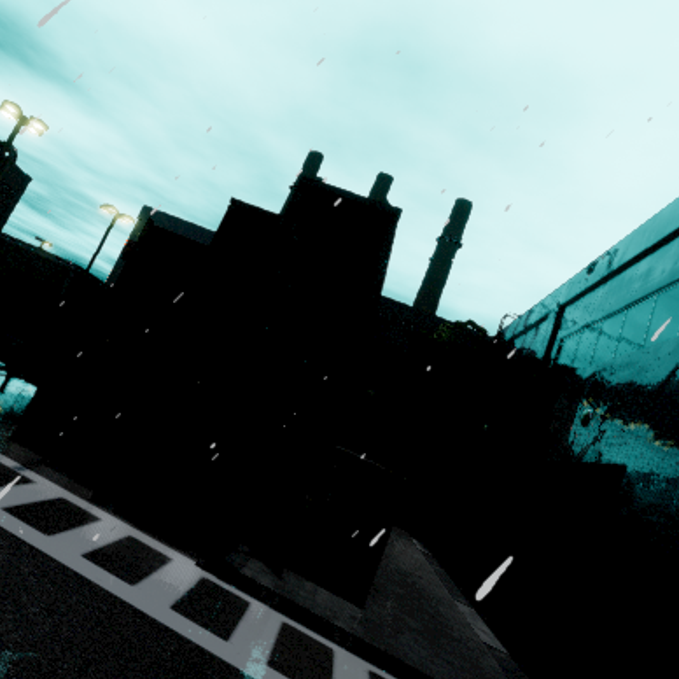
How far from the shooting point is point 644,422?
1257 centimetres

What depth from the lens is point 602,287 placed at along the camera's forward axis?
17903 millimetres

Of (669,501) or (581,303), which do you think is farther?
(581,303)

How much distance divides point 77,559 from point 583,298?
1689 centimetres

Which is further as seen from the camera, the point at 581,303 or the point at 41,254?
the point at 581,303

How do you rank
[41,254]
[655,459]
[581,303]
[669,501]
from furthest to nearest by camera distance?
[581,303] → [41,254] → [655,459] → [669,501]

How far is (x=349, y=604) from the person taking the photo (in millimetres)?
11201

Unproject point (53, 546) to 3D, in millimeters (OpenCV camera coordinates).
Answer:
(-3891, 2745, 7515)

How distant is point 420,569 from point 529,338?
10.2m

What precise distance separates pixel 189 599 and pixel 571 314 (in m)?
16.0

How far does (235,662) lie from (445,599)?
35.3 ft

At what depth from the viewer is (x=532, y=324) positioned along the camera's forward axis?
949 inches

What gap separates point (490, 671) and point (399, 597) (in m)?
2.73

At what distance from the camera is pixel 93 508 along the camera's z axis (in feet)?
32.5

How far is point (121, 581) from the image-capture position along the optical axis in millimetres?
7602

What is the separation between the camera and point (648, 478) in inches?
461

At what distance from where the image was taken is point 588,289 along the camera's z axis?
738 inches

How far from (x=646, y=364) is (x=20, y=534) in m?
12.5

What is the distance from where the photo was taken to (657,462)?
11.6 metres

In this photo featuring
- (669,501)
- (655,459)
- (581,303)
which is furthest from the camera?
(581,303)

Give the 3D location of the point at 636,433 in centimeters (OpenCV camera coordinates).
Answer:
(587, 173, 1278)

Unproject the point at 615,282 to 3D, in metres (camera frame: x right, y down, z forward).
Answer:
(7.60, -1.80, 17.03)
